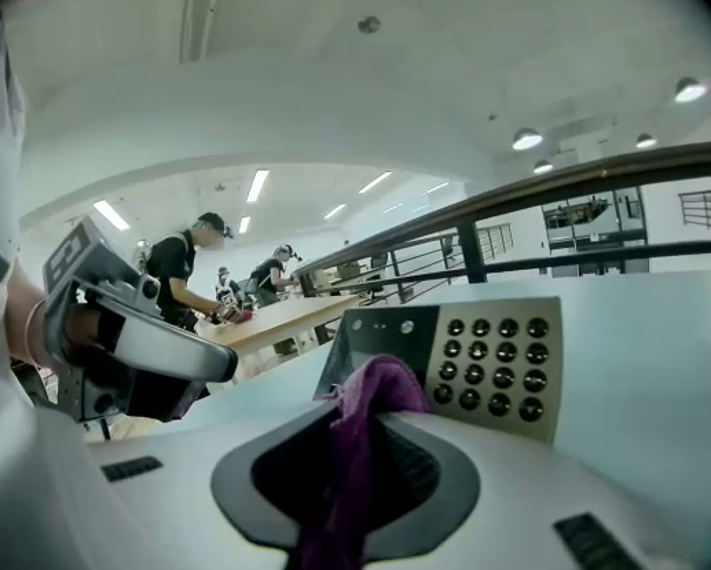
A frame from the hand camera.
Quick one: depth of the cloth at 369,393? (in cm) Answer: About 9.1 cm.
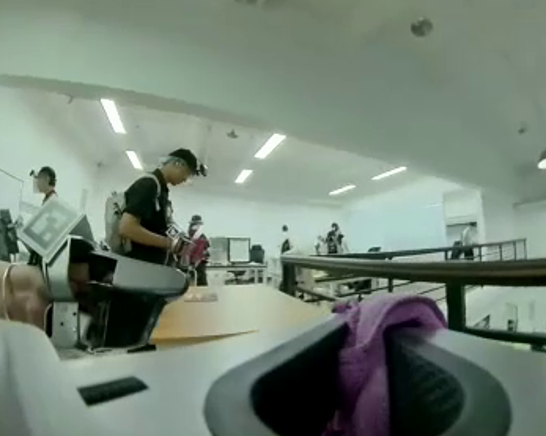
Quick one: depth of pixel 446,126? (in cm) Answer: About 264.2 cm.
